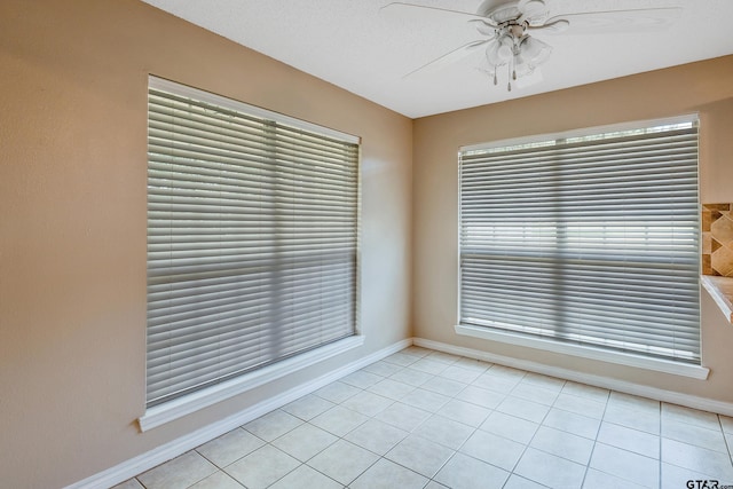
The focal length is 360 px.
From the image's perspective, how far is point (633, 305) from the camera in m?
2.89

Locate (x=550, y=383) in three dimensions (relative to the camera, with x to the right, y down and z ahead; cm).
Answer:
(158, 119, 311)

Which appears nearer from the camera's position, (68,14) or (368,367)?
(68,14)

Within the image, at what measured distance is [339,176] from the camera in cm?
320

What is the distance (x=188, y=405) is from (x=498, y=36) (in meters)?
2.66

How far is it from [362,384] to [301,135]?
2121 millimetres

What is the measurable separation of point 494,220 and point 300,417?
8.12ft

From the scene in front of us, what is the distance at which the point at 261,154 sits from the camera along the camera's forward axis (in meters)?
2.55

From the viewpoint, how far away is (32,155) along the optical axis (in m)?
1.62

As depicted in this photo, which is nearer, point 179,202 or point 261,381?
point 179,202

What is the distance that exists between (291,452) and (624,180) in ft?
10.3

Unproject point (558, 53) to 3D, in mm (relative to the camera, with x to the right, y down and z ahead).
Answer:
(1311, -1307, 2471)

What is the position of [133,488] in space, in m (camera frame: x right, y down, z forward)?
(-1.18, 1.24, 1.83)

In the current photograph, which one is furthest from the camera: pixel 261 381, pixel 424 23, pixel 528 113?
pixel 528 113

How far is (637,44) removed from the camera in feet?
7.67

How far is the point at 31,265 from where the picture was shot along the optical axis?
1.62 metres

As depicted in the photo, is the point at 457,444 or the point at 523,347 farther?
the point at 523,347

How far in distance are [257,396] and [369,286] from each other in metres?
1.42

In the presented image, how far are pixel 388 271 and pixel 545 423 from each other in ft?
6.16

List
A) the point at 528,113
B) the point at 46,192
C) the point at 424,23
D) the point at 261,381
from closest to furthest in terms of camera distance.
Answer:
1. the point at 46,192
2. the point at 424,23
3. the point at 261,381
4. the point at 528,113

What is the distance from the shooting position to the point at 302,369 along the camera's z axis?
286 centimetres

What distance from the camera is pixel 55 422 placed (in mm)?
1693

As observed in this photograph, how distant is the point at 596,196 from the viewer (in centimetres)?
301
